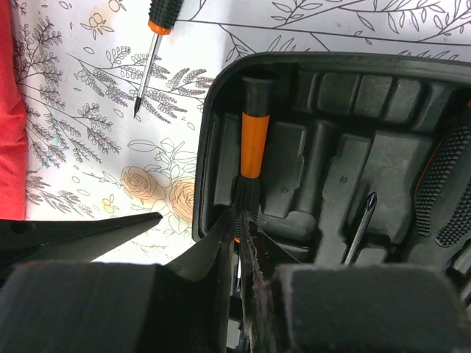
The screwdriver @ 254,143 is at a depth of 13.1 centimetres.
